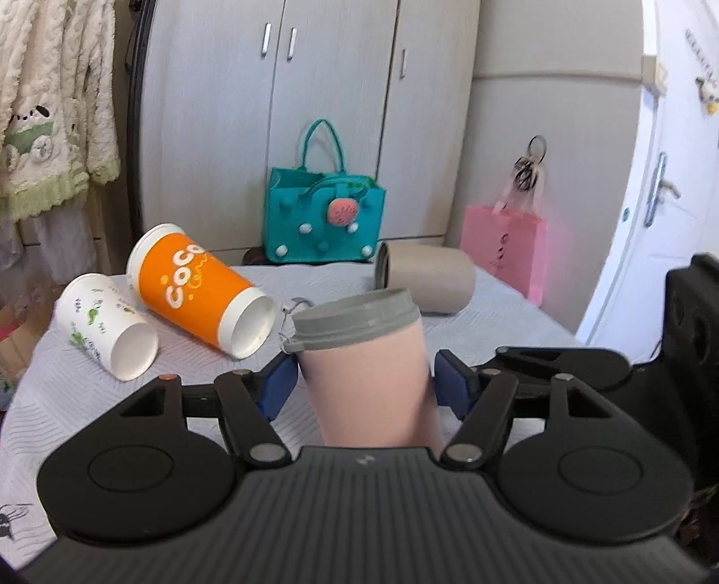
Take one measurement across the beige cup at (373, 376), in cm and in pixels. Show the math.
Actual size ≈ 5.3 cm
Endpoints: (307, 389), (429, 367)
Size in pixels = √((429 − 307)² + (389 − 367)²) = 124 px
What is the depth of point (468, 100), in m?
1.06
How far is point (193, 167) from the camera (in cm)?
76.3
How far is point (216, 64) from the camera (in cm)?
66.5
